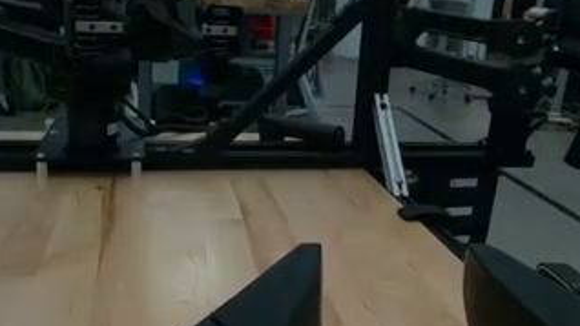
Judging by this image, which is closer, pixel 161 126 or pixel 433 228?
pixel 433 228

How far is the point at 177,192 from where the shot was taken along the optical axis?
71.5 centimetres

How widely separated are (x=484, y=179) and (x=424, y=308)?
46.7cm

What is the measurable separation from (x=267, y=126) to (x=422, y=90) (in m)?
5.206

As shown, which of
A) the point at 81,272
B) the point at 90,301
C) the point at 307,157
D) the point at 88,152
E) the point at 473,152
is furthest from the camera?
the point at 473,152

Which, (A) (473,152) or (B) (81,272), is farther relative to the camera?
(A) (473,152)

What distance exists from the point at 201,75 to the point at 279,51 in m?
0.811

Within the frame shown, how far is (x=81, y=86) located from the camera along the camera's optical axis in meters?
0.720

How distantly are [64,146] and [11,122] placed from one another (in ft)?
11.391

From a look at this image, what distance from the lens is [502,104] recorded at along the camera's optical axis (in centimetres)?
90.0

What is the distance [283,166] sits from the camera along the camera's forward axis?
819 mm

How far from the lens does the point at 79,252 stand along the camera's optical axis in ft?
1.810

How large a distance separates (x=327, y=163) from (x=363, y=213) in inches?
6.53

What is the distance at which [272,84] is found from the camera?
78.9cm

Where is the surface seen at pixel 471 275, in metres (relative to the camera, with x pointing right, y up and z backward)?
(0.032, -0.020, -0.100)

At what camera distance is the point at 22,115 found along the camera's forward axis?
4.198m

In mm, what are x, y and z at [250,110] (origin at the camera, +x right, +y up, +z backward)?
(-49, 69, -790)

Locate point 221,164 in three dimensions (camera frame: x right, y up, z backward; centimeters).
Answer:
(-8.9, -0.3, -80.2)

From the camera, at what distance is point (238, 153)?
80.9 cm

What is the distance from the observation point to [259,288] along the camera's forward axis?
0.278 feet

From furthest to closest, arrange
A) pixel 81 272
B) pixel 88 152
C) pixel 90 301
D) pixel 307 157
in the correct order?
pixel 307 157 > pixel 88 152 > pixel 81 272 > pixel 90 301

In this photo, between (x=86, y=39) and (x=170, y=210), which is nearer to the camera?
(x=86, y=39)

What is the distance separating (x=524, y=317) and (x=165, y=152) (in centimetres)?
73.1
